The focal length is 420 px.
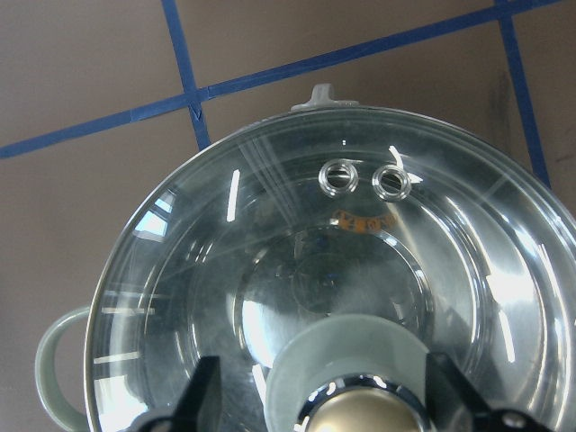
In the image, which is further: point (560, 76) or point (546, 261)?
point (560, 76)

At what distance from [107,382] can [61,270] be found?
0.539 ft

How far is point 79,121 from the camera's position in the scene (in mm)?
321

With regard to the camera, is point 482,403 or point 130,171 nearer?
point 482,403

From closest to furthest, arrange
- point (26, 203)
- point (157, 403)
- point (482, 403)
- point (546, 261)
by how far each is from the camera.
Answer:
point (482, 403), point (546, 261), point (157, 403), point (26, 203)

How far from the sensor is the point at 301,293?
26.6 centimetres

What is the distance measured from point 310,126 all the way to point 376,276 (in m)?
0.116

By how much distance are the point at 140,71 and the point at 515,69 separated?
0.281 meters

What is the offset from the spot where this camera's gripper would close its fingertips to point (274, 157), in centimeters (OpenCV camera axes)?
(-2.0, -8.7, 4.5)

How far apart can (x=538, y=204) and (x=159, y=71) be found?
0.885ft

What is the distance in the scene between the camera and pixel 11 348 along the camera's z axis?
33.4 cm

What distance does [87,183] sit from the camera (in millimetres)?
324

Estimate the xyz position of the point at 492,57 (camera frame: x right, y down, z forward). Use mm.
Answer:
(147, -115, 306)

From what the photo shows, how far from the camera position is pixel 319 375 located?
5.69 inches

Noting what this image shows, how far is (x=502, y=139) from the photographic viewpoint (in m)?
0.310

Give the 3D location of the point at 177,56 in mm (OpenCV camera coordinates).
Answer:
(-88, -119, 315)

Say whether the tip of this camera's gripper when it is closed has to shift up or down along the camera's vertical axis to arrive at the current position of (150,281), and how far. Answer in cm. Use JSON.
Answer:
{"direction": "up", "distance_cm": 2.6}

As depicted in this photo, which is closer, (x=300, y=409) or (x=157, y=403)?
(x=300, y=409)

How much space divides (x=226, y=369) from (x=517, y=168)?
0.190 meters

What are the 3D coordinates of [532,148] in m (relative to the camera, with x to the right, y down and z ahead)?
(0.178, -0.048, 0.309)

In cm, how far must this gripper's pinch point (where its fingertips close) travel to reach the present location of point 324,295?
10.8

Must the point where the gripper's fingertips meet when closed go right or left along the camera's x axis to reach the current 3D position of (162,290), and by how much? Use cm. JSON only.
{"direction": "left", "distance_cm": 8.0}

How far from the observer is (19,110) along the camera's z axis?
0.322 meters

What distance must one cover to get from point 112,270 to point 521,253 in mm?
193

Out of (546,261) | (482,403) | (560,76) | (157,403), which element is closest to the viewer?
(482,403)

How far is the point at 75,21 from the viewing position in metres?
0.316

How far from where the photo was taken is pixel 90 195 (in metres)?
0.324
